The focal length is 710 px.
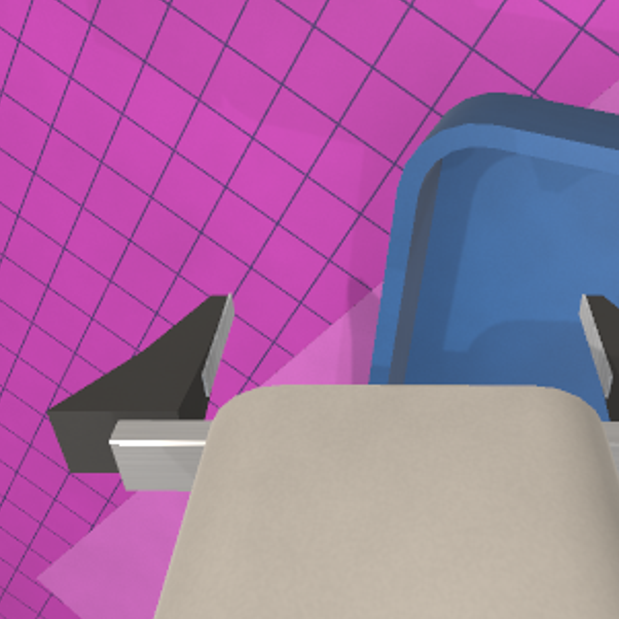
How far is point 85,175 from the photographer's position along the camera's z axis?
0.846 ft

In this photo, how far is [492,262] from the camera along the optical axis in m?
0.212

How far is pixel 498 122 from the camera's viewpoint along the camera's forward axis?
163 mm

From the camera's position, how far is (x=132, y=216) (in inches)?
10.20

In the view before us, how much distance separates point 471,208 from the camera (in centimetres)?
20.6

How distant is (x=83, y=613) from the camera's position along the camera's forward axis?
0.390 metres

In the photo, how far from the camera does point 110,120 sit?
0.243 m
